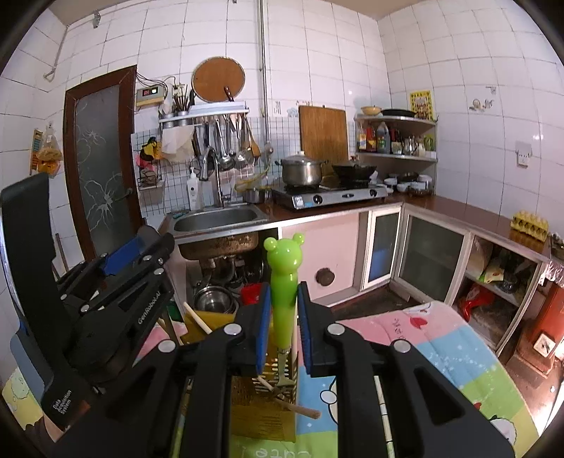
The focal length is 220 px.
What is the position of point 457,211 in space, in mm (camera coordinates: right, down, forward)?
(1172, -135, 1105)

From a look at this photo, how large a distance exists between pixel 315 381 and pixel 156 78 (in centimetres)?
173.8

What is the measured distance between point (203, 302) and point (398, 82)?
8.319 feet

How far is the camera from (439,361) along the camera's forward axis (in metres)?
0.245

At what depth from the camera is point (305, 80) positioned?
141.0cm

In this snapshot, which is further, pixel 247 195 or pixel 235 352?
pixel 247 195

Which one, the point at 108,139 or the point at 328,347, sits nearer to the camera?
the point at 328,347

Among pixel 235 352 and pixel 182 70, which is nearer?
pixel 235 352

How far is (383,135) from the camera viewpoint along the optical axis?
1588 mm

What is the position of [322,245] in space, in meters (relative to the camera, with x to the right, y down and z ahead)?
(0.234, 0.081, 1.277)

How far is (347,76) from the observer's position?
1.514 meters

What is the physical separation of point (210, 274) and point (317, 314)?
4.802ft

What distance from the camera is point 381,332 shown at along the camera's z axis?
1.122 ft

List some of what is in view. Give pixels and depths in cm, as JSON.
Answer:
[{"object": "pastel cartoon cloth", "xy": [440, 338], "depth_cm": 28.9}, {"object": "green bear-head handle", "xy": [283, 282], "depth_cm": 10.7}]

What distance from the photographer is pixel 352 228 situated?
1.320 metres

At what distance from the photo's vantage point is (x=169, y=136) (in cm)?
107.5

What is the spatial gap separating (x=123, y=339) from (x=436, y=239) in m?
1.499

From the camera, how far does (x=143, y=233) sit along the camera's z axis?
0.588 ft
